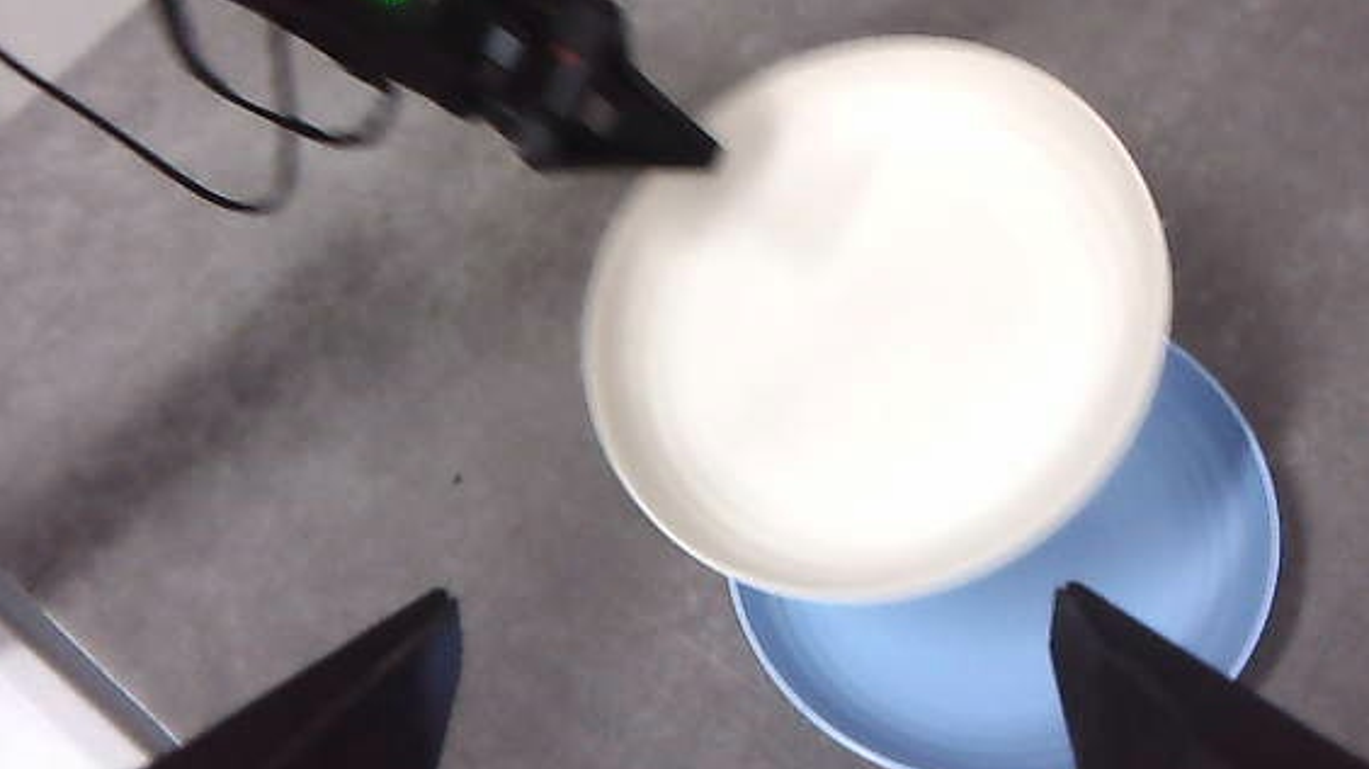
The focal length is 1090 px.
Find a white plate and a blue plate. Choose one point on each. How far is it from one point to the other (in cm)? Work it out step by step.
White plate: pixel (877, 340), depth ≈ 37.0 cm
Blue plate: pixel (933, 685), depth ≈ 39.8 cm
Gap in the image plane ≈ 12.7 cm
Depth gap = 39.8 - 37.0 = 2.8 cm
Straight-line distance = √(gap in the image plane² + depth gap²) = √(12.7² + 2.8²) = 13.0 cm
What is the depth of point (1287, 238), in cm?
46.9
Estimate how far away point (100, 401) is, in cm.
57.4
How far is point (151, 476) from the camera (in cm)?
53.9
